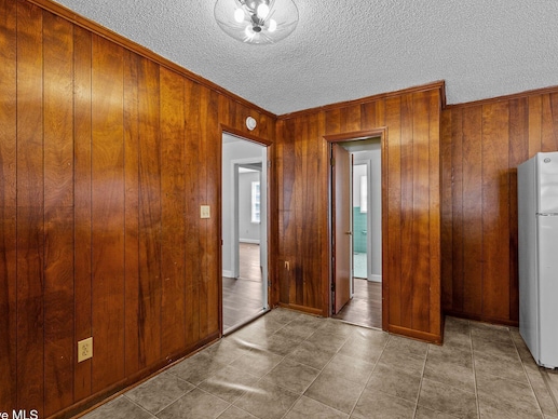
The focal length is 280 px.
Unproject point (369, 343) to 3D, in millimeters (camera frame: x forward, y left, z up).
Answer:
(2628, -860, -1264)

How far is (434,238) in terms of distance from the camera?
264cm

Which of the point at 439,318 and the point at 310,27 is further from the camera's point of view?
the point at 439,318

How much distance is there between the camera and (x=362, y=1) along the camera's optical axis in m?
1.56

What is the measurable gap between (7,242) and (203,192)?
1.38 meters

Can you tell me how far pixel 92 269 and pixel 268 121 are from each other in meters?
2.46

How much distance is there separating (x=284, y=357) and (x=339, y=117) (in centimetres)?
252

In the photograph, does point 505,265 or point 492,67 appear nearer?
point 492,67

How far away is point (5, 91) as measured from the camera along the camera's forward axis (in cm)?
148

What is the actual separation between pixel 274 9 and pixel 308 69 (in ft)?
2.92

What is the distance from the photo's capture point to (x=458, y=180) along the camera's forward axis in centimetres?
320

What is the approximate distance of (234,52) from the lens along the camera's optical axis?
6.96ft

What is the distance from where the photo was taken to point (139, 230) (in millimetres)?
2091

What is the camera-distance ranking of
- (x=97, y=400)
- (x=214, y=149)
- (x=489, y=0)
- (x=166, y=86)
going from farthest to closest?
(x=214, y=149)
(x=166, y=86)
(x=97, y=400)
(x=489, y=0)

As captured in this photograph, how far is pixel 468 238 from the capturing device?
3154mm

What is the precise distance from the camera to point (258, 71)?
95.9 inches

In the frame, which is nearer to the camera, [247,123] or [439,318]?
[439,318]

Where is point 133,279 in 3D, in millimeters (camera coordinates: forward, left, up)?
(2052, 1050, -502)

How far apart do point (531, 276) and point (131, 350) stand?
10.7ft

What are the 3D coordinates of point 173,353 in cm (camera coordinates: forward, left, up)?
(235, 87, -119)

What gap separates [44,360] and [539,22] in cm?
362

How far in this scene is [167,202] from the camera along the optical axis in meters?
2.29

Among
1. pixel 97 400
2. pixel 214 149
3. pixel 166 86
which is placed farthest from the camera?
pixel 214 149
